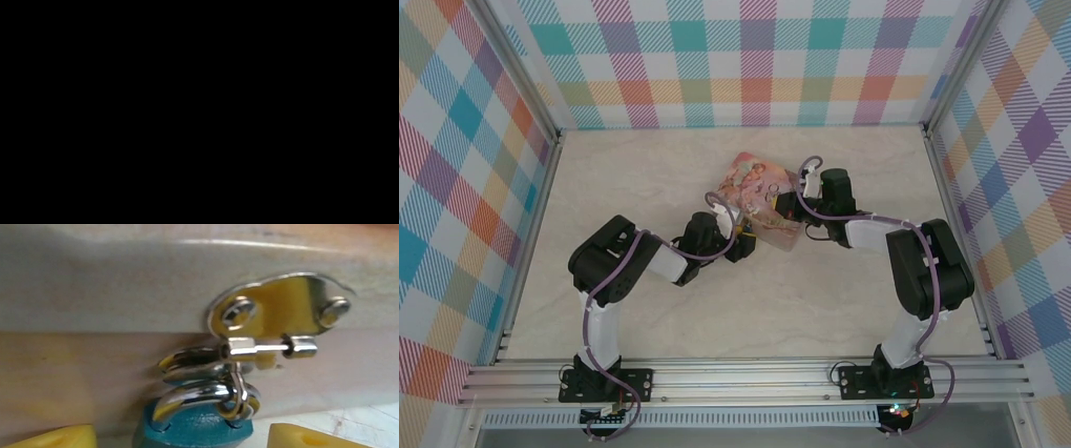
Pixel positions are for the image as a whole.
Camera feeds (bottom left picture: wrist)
1. How far is the padlock at column 193, row 438 from where the fingertips are (cm)?
1
